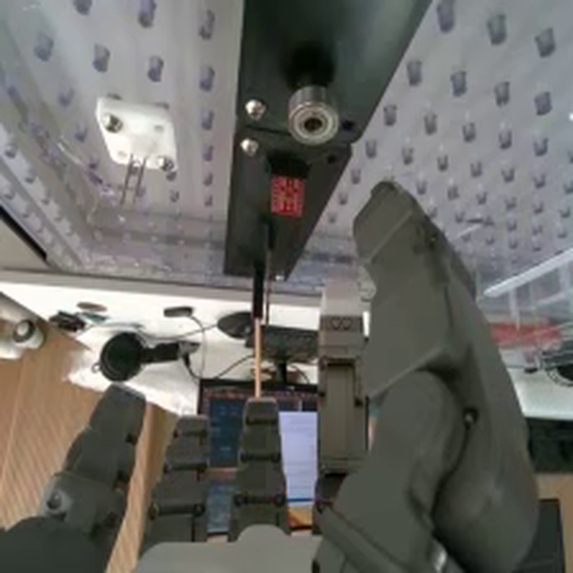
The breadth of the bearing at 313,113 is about 2.0 centimetres.
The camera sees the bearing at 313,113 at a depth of 15.4 centimetres.
